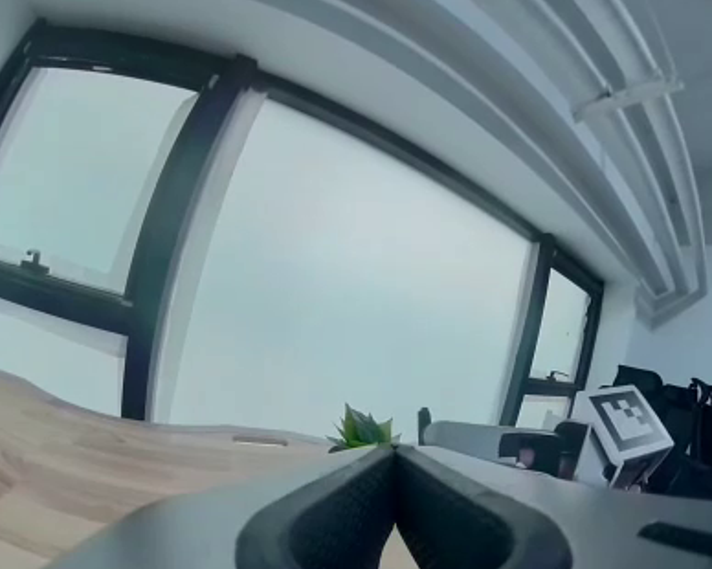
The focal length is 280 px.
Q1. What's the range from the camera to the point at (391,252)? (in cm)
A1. Maybe 109 cm.

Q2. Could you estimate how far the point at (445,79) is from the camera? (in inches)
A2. I'd estimate 31 in.

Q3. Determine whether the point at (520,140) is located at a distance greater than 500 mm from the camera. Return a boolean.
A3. true

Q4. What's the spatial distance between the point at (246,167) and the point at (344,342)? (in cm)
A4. My estimate is 71 cm.

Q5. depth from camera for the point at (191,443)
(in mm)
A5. I'd say 440 mm.

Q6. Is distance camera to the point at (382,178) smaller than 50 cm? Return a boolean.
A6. false

